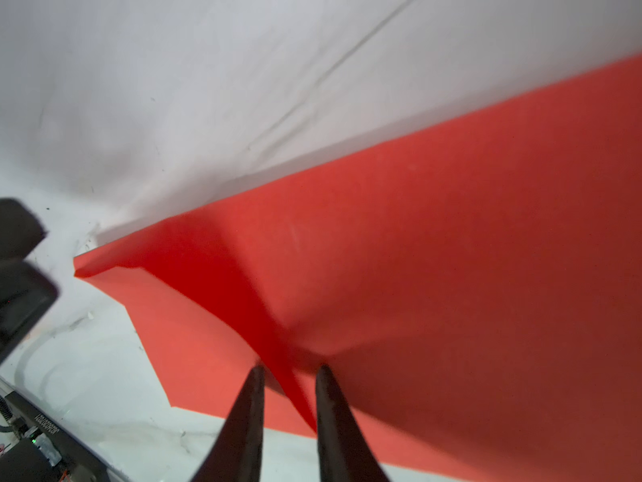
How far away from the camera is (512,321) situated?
68 millimetres

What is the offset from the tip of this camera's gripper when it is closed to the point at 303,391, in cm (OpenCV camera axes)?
(0.7, 0.6, 0.6)

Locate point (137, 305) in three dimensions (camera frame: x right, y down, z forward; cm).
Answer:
(-9.2, 3.0, 12.5)

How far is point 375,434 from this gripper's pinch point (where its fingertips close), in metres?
0.03

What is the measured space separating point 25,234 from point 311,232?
0.307 feet

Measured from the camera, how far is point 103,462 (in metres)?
0.25

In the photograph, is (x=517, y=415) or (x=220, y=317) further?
(x=220, y=317)

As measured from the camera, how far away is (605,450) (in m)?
0.07

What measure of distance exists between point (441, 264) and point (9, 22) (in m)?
0.18

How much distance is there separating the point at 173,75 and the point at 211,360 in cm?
10.6

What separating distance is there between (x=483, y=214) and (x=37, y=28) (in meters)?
0.16

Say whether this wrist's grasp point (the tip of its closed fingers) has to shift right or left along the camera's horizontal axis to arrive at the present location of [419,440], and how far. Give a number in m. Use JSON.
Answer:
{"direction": "right", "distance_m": 0.043}

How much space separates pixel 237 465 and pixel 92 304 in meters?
0.15

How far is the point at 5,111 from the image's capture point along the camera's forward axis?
112 millimetres

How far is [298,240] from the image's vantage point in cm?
7.9

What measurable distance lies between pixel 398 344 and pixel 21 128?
18.9cm

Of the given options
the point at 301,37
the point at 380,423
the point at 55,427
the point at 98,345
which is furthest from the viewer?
the point at 55,427

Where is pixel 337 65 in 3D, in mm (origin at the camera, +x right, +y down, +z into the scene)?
(3, -38, 61)

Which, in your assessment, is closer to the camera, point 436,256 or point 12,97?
point 436,256

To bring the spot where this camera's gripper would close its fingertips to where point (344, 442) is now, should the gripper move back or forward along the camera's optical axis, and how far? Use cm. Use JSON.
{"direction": "back", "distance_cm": 3.0}

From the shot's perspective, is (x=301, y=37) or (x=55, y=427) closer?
(x=301, y=37)

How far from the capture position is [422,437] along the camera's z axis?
0.296 ft

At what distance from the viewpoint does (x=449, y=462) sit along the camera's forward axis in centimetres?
9.1

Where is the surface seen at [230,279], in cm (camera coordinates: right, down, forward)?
(-3.3, 1.3, 9.4)

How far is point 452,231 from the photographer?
6.5 centimetres

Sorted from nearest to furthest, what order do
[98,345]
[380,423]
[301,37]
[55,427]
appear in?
1. [301,37]
2. [380,423]
3. [98,345]
4. [55,427]

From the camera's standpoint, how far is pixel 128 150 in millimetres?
92
